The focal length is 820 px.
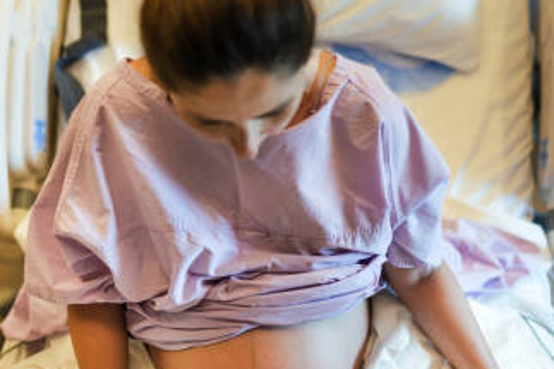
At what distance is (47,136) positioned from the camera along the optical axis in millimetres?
1621

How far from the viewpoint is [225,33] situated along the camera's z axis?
0.81 meters

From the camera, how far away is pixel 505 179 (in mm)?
1624

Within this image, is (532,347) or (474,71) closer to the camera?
(532,347)

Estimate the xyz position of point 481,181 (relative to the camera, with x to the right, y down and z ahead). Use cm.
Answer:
(40, -1, 161)

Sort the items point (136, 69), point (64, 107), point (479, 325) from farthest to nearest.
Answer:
1. point (64, 107)
2. point (479, 325)
3. point (136, 69)

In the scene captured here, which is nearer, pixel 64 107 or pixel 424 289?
pixel 424 289

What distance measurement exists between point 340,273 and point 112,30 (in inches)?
33.2

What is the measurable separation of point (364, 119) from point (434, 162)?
0.40 ft

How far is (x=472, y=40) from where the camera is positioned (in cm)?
171

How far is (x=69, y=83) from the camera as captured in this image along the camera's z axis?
1645 mm

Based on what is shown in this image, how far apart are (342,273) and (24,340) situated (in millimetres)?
540

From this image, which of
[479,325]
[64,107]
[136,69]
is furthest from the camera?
[64,107]

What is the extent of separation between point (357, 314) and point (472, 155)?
574 millimetres

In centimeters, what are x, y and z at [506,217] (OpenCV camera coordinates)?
(44, 6, 154)

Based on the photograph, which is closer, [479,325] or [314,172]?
[314,172]

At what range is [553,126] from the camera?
62.7 inches

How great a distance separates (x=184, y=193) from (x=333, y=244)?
22cm

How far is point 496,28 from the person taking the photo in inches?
69.4

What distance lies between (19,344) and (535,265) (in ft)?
2.98

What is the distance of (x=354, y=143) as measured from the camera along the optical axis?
109cm

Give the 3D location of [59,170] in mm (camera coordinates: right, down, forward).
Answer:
(-293, -18, 1105)

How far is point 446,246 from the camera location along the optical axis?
1311mm
